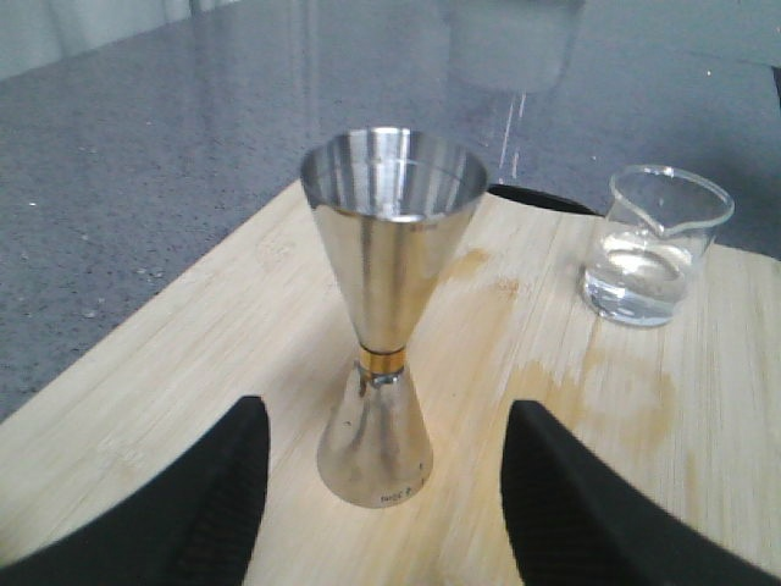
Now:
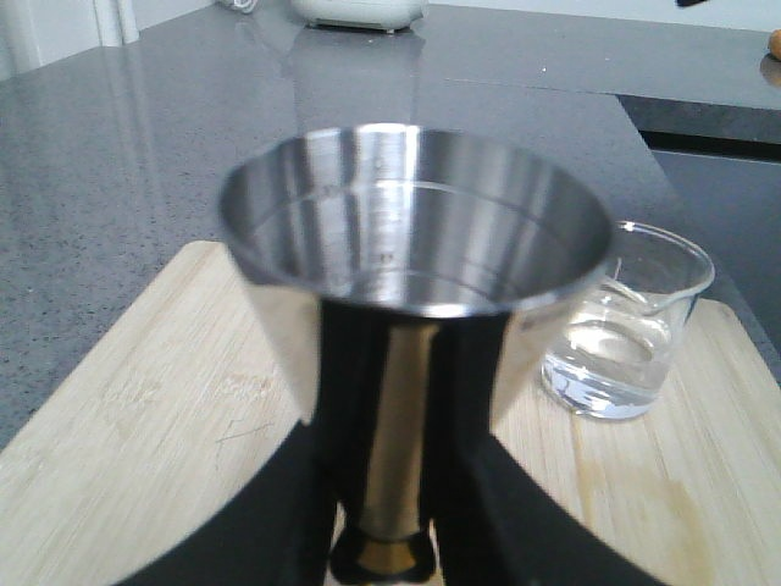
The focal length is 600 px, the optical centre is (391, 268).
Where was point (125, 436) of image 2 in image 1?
[268, 271]
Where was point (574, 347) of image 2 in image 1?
[615, 267]
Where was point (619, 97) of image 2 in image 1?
[774, 69]
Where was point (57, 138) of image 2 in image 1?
[244, 63]
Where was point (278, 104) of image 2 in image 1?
[427, 48]
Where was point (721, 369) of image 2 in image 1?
[750, 308]
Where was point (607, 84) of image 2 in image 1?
[767, 54]
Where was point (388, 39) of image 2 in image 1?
out of view
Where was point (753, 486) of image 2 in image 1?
[732, 390]
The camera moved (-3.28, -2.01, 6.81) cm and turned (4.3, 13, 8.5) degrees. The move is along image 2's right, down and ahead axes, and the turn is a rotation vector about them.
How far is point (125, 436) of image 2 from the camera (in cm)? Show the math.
Same point in image 1: (268, 271)
Lens distortion: small
Without the rotation = (268, 271) rotated by (-4.3, -13, -8.5) degrees = (122, 348)
Shift in y = 348 − 436 = -88 px
Pixels from centre = 348 − 268 = 80 px
Depth = (focal length × move down − pixels from centre × move ahead) / shift = (600 × (-2.01) − 80 × 6.81) / (-88) = (-1206 − 544.8) / (-88) = -1750.8 / (-88) = 19.9 cm
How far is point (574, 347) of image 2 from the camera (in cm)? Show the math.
Same point in image 1: (615, 267)
Lens distortion: small
Without the rotation = (615, 267) rotated by (-4.3, -13, -8.5) degrees = (471, 289)
Shift in x = 471 − 574 = -103 px
Pixels from centre = 471 − 391 = 80 px
Depth = (focal length × move right − pixels from centre × move ahead) / shift = (600 × (-3.28) − 80 × 6.81) / (-103) = (-1968 − 544.8) / (-103) = -2512.8 / (-103) = 24.4 cm
